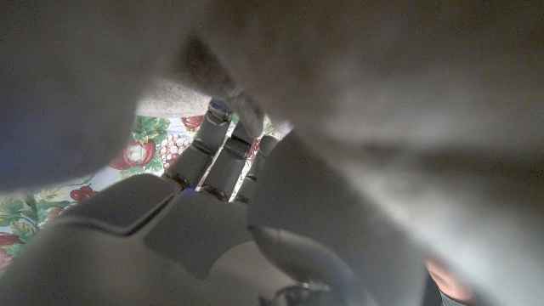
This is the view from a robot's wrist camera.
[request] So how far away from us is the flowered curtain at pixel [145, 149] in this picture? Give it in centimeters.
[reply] 38.9 cm.
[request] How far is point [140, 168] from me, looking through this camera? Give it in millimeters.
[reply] 396 mm.
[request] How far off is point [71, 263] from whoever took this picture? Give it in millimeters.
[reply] 46 mm.
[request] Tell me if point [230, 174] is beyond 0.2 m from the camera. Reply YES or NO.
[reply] NO.
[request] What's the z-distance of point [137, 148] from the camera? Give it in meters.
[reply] 0.378 m.
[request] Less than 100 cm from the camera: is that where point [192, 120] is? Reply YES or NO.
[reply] YES.
